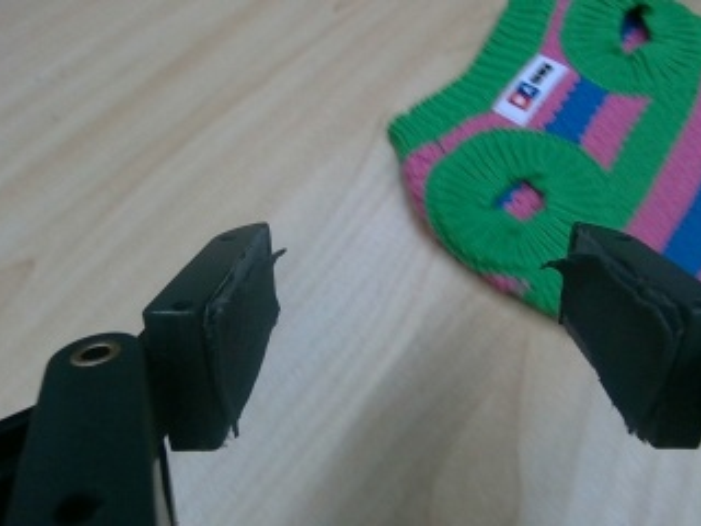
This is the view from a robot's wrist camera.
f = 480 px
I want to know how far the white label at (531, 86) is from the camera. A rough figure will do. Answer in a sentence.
The white label at (531, 86) appears at a camera distance of 19 centimetres.
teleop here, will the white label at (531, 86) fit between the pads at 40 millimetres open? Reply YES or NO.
YES
